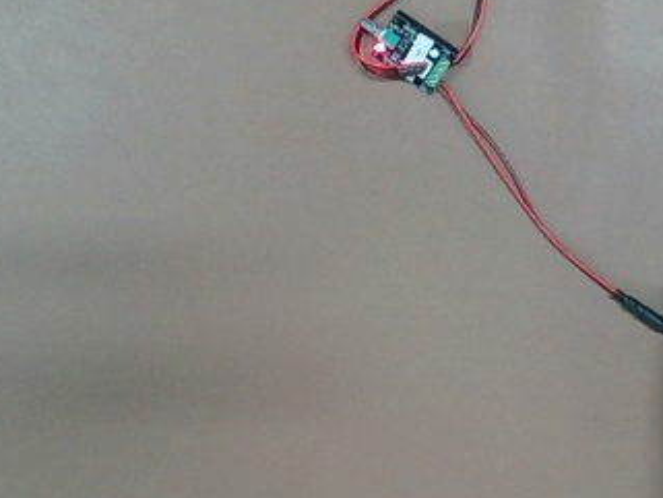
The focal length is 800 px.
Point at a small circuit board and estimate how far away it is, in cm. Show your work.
Position in the image: (412, 44)
Endpoints: (385, 32), (445, 73)
Size in the image = sqrt((445 - 385)**2 + (73 - 32)**2) = 73 px
True size ~ 4.8 cm
Depth = focal length * true size / size in the image = 800 * 4.8 / 73 = 52.6 cm
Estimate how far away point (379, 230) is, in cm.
56.4
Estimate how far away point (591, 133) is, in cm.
55.3
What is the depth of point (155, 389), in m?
0.584
